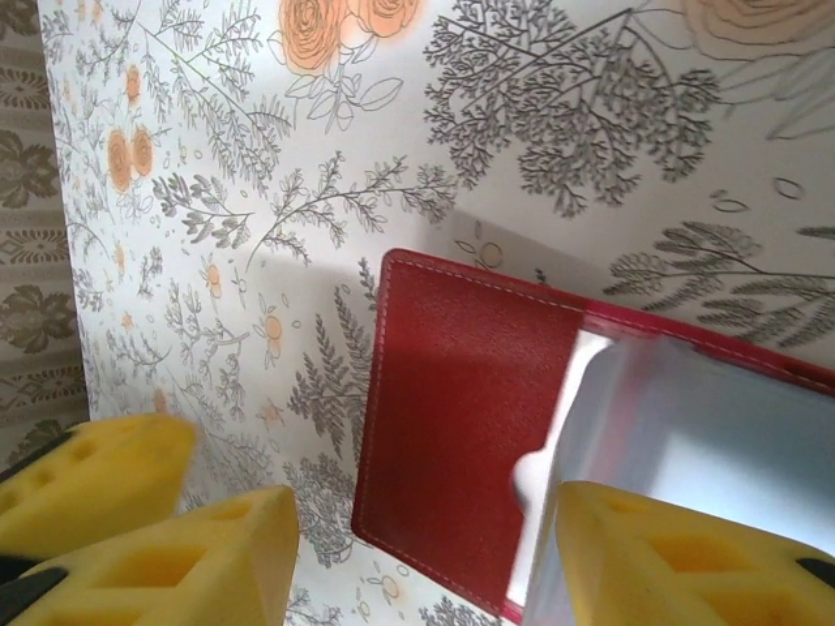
<question>Which direction and how far sideways to align the fingertips with the card holder at x=455, y=416? In inches, please. Just the number. Count right as positive.</question>
<answer>0.4</answer>
<question>How far does the card holder at x=455, y=416 lie from the point of view of this shot? In inches, please. Just the number.</question>
<answer>5.8</answer>
